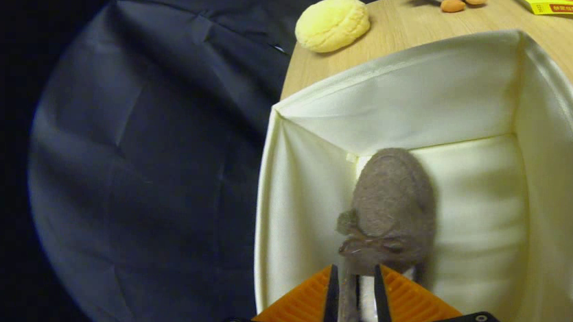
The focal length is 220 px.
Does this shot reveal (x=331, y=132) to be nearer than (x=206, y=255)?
Yes

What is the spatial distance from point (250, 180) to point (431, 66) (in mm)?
720

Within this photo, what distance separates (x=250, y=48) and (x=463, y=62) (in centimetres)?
84.1

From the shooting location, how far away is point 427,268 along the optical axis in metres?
0.192

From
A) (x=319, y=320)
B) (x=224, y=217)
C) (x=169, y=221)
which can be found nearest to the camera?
(x=319, y=320)

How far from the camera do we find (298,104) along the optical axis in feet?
0.584

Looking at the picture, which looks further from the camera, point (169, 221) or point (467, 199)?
point (169, 221)

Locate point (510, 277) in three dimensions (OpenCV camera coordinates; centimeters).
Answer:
(22.0, 14.1, 11.2)

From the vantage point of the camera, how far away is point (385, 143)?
229 mm

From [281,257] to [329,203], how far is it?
8.7 cm

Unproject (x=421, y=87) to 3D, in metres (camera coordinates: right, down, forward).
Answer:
(0.089, -0.063, 0.130)

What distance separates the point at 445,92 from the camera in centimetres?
12.8

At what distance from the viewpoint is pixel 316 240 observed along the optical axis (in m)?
0.202

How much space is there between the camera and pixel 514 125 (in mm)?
133

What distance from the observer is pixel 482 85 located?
0.107 m

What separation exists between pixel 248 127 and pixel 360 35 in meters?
0.563

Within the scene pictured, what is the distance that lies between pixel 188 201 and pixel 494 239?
0.710 meters

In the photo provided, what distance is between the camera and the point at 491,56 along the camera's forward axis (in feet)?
0.260

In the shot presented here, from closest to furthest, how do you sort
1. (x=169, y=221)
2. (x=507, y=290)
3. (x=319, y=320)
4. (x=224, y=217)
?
(x=319, y=320) → (x=507, y=290) → (x=169, y=221) → (x=224, y=217)

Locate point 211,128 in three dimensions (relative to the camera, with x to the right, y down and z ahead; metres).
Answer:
(-0.261, -0.127, 0.738)

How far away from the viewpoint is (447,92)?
4.99 inches

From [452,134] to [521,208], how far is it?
12.1cm
